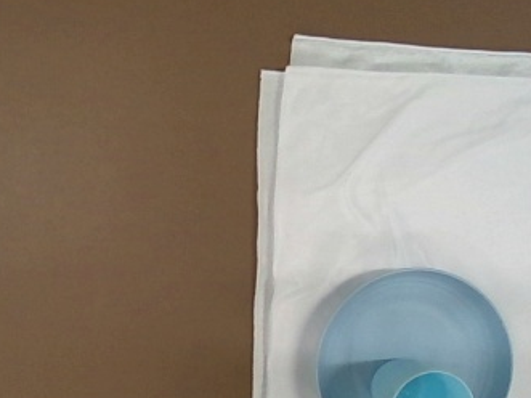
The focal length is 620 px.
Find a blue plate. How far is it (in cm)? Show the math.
Position in the image: (425, 316)
Opposite edges: (318, 367), (510, 367)
Span in the image = 510 - 318 = 192 px
Physical span ≈ 19.5 cm
Depth = focal length × physical span / span in the image = 620 × 19.5 / 192 = 63.0 cm
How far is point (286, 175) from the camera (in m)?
0.616
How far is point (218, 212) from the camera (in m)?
0.618
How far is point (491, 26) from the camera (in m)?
0.619
